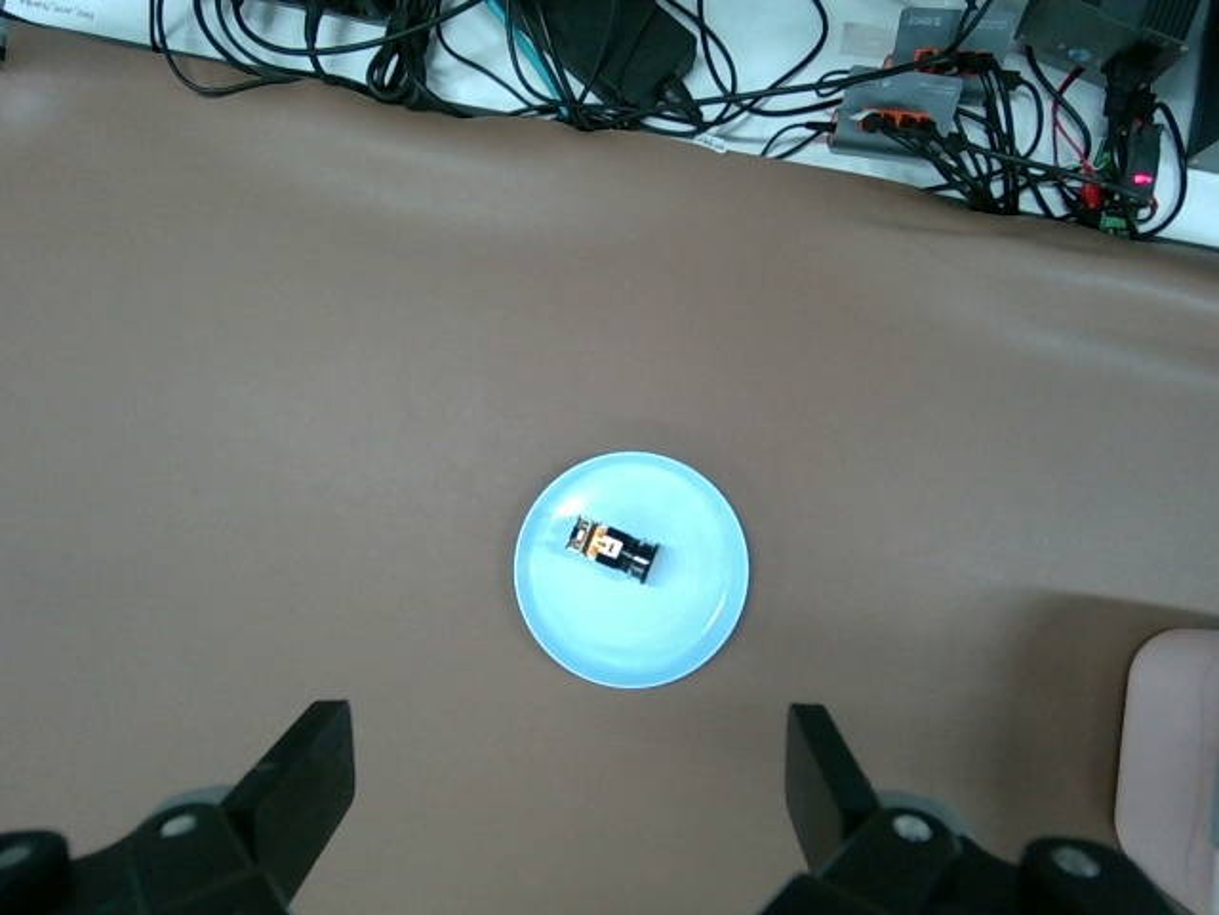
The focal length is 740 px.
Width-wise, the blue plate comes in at 185 mm.
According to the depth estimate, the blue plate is 593 mm from the camera.
